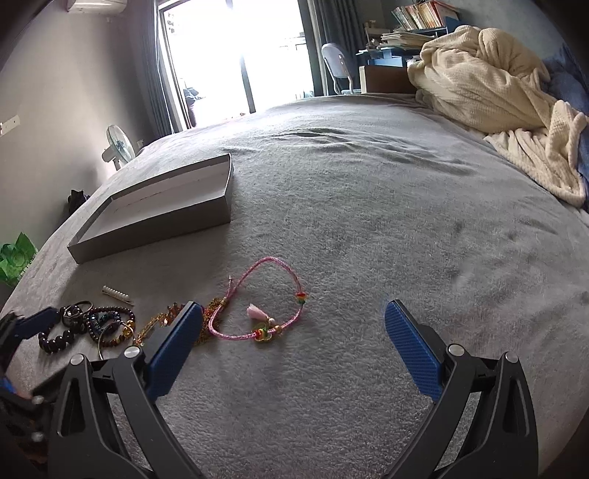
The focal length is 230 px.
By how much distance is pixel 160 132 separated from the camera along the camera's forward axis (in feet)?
6.791

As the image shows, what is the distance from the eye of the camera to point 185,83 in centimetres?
222.1

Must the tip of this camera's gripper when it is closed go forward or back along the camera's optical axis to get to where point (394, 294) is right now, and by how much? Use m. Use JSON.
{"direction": "forward", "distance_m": 0.029}

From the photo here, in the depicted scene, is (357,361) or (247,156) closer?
(357,361)

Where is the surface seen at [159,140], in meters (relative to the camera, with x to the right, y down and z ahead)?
(-0.684, -0.523, 0.943)

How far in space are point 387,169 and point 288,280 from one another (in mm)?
258

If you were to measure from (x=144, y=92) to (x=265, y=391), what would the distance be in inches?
116.62

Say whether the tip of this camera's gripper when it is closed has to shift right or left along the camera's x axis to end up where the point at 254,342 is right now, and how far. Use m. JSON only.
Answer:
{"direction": "left", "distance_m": 0.027}

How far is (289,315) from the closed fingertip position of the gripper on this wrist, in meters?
0.034

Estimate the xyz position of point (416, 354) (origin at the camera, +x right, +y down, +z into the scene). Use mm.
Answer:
(50, 45, 73)

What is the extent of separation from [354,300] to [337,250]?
0.057 meters

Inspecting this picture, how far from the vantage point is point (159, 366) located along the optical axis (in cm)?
6.3

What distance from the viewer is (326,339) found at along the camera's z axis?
0.456 feet

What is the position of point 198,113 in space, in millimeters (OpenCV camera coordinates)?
(-1252, -1719, 2497)

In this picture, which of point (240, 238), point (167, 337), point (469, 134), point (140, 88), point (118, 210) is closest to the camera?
point (167, 337)

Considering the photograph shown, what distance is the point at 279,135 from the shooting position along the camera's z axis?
0.550 m

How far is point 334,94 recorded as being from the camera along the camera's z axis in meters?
1.946

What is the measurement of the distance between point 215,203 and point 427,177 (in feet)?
1.027

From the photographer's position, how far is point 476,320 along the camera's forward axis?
12.1cm

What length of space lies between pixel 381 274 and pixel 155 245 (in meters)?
0.263

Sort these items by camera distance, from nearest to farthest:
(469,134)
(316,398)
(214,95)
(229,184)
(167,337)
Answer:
(167,337), (316,398), (229,184), (469,134), (214,95)

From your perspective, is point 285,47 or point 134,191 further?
point 285,47

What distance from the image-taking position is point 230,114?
2548 mm

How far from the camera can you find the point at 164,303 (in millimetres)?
181

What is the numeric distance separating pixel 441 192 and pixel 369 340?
246 millimetres

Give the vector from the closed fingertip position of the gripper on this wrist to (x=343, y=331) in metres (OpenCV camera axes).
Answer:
(0.034, 0.024, 0.013)

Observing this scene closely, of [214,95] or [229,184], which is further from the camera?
[214,95]
